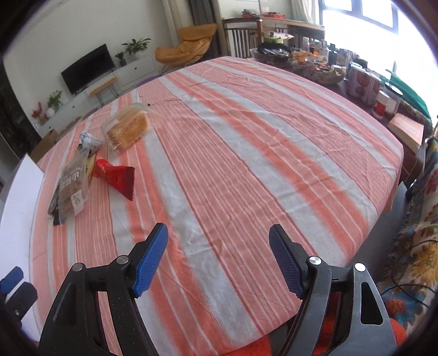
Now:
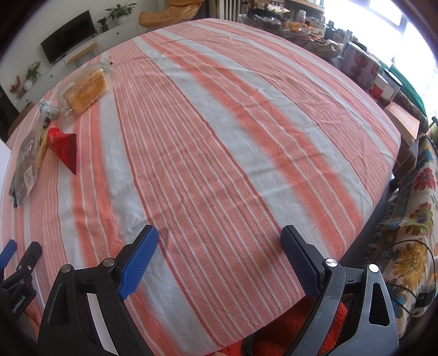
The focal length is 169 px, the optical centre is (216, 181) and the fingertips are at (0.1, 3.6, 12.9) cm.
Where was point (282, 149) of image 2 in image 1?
[300, 177]
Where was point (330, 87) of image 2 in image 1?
[336, 117]
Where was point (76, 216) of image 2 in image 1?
[134, 234]
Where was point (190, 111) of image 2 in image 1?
[228, 151]
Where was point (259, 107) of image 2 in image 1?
[281, 145]
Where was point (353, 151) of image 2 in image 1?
[357, 171]
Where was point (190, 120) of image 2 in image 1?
[230, 159]
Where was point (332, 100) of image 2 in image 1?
[338, 130]
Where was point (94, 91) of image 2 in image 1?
[138, 129]
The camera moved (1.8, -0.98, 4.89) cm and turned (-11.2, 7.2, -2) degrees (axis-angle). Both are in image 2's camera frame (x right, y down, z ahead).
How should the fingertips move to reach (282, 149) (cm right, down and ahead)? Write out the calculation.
In image 1: (300, 177)
Lens distortion: small
Corrected for the turn = (300, 177) rotated by (11.2, -7.2, 2) degrees = (277, 147)
Disparity in x = 277 - 282 = -5 px, too small to triangulate
Depth ≈ 14.3 cm
Right of the camera ≈ 5.9 cm
Down from the camera ≈ -2.9 cm
Offset = (right, down, depth) - fingertips = (5.9, -2.9, 14.3) - (0.1, 3.6, 12.9) = (5.8, -6.5, 1.4) cm
Is that point where the fingertips would close? no
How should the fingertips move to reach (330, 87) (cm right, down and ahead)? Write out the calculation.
In image 1: (336, 117)
Lens distortion: too large to triangulate
Depth ≈ 19.5 cm
Right of the camera ≈ 18.3 cm
Down from the camera ≈ -15.1 cm
Offset = (right, down, depth) - fingertips = (18.3, -15.1, 19.5) - (0.1, 3.6, 12.9) = (18.2, -18.7, 6.6) cm
Is that point where the fingertips would close? no
